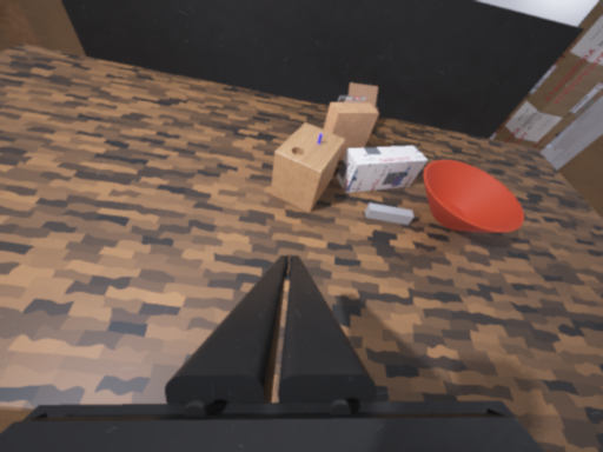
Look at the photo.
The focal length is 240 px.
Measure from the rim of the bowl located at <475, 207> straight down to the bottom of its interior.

5.3 centimeters

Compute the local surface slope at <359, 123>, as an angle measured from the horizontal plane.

90°

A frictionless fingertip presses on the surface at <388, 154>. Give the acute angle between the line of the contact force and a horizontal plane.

90°

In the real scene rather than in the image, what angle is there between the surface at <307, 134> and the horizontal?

0°

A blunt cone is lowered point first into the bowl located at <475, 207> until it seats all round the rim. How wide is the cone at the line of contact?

14.2 centimeters

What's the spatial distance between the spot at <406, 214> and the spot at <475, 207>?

13.8 centimeters

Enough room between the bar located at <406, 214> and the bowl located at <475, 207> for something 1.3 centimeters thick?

Yep

